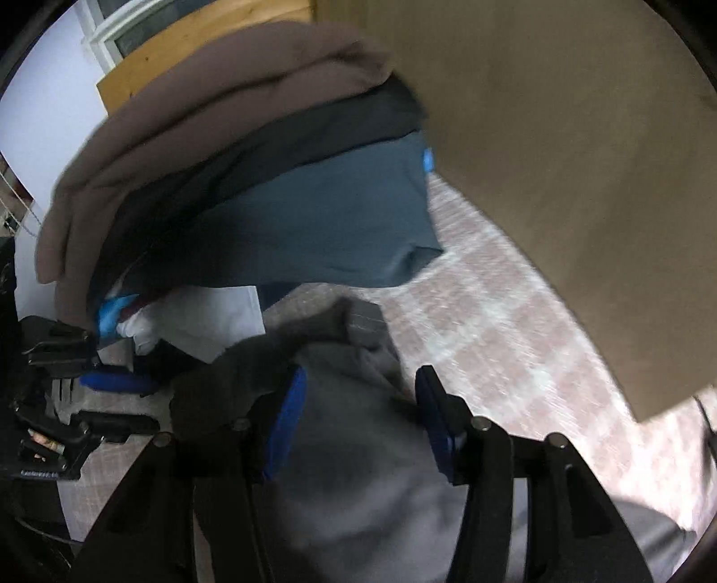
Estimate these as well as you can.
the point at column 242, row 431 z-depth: 0.075 m.
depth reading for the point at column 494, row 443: 0.069 m.
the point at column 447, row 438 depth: 0.079 m.
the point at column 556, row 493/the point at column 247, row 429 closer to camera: The point at column 556, row 493.
